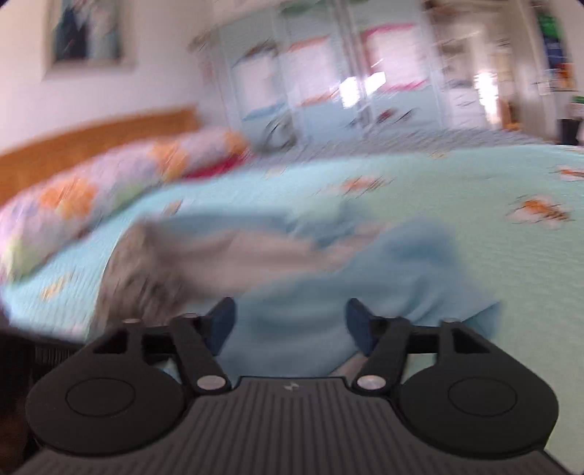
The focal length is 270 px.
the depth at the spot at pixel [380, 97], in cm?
207.1cm
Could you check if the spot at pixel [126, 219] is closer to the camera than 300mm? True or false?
false
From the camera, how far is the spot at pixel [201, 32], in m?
1.996m
